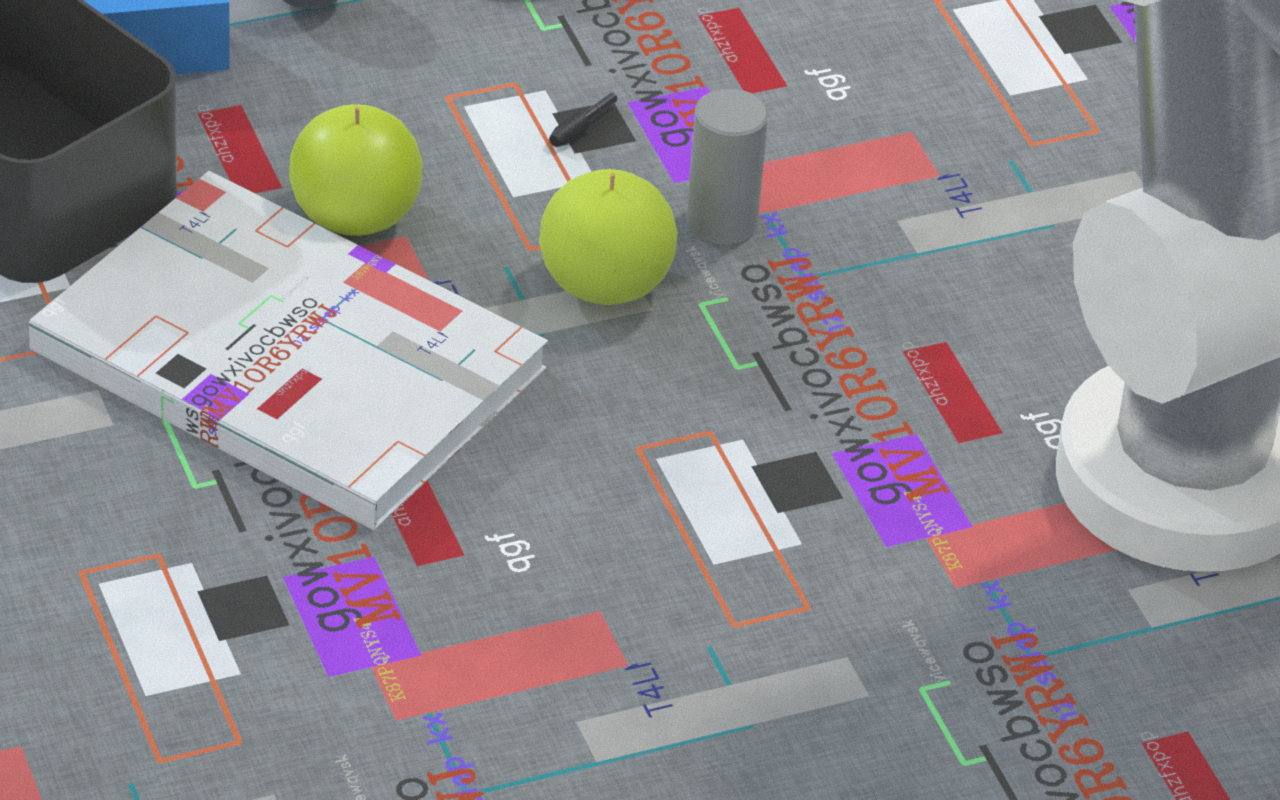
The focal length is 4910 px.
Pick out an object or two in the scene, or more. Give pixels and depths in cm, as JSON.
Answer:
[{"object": "book", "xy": [289, 348], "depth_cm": 264.0}, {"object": "plug", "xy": [579, 122], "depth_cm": 280.8}]

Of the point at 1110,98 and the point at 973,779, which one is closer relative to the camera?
the point at 973,779

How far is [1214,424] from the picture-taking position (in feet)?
8.355

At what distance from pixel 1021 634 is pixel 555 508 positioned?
0.837ft

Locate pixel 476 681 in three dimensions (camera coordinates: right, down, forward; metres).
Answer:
(-0.083, 0.143, 2.495)

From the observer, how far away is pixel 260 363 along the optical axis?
2.630m

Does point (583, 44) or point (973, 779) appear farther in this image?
point (583, 44)

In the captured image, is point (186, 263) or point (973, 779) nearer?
point (973, 779)

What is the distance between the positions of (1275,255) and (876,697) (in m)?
0.302

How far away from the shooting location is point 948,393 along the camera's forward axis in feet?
8.772

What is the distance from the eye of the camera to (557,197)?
2.686 meters

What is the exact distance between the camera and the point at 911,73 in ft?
9.432

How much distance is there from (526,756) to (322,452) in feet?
0.734

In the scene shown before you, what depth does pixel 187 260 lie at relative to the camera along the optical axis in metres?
2.688

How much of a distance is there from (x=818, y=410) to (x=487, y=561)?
0.711ft

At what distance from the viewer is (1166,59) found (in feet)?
7.998

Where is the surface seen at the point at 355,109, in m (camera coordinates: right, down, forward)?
(-0.156, -0.160, 2.700)

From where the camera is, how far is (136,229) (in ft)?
8.964
